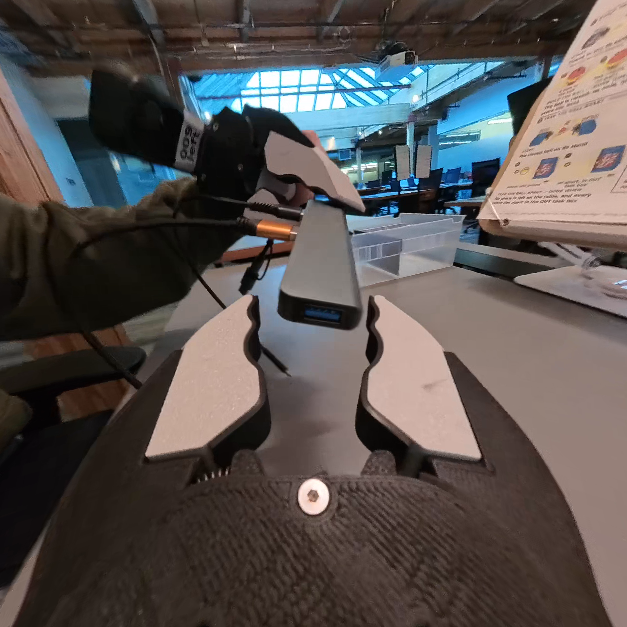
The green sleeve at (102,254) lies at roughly 286 mm from the camera.
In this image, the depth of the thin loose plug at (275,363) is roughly 308 mm.
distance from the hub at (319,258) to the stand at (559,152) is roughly 426 mm
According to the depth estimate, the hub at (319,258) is 122 mm from the camera.
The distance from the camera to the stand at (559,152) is 341 mm.
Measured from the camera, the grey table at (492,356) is 272 mm away.
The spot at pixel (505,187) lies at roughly 394 mm from the camera.
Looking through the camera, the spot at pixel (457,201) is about 2097 mm away.
